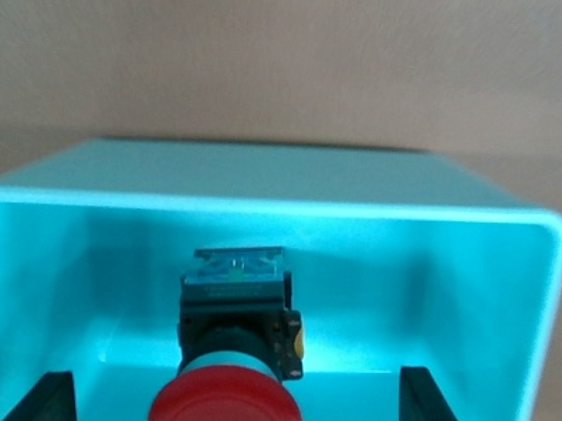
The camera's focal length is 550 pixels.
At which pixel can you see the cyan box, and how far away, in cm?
[241, 201], 12.3 centimetres
